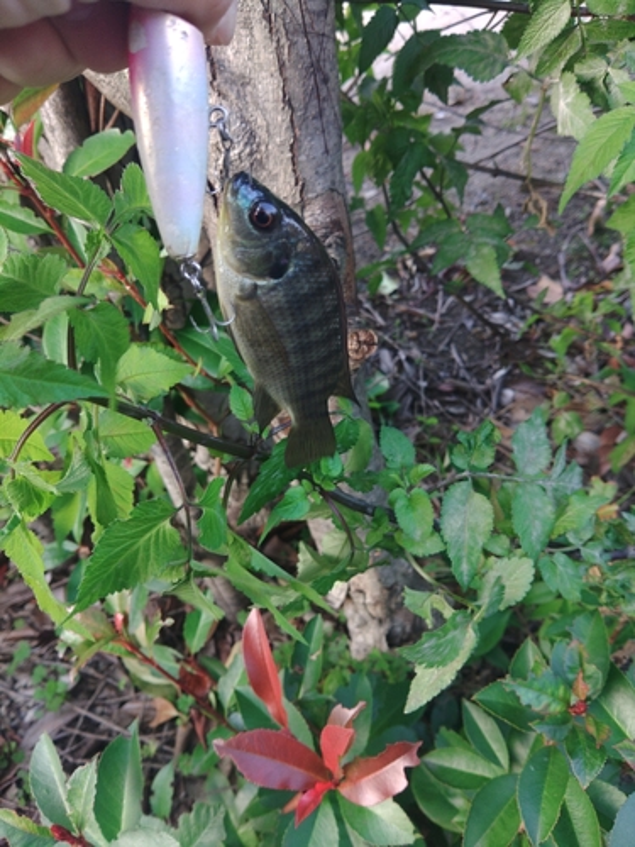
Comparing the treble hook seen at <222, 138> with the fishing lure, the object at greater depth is the treble hook.
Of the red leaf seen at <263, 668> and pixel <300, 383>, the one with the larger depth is the red leaf seen at <263, 668>.
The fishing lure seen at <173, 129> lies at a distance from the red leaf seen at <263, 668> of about 23.2 cm.
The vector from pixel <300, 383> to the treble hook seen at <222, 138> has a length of 8.3 cm.
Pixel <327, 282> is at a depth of 26.1 cm.
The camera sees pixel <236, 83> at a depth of 31.4 cm.
